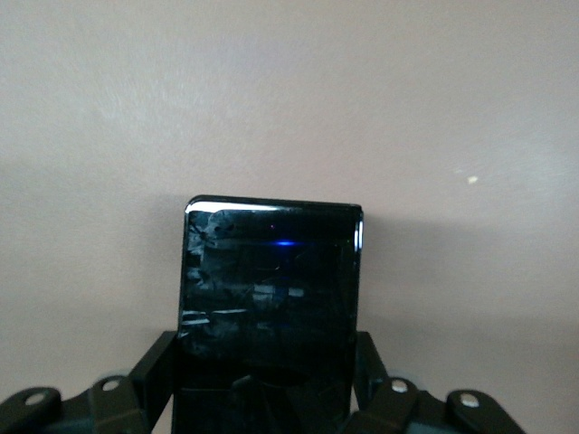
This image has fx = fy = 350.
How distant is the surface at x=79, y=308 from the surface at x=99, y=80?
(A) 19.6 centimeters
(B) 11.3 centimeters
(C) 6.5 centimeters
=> B
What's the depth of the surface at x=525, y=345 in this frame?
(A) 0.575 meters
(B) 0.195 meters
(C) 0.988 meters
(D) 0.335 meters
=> B
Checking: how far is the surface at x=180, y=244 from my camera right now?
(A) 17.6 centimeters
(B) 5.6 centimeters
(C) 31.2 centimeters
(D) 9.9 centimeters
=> A
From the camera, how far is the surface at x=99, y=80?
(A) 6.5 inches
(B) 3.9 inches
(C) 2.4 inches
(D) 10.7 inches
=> A
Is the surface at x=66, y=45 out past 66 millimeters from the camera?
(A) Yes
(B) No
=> A
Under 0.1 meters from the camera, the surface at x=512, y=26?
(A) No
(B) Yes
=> A
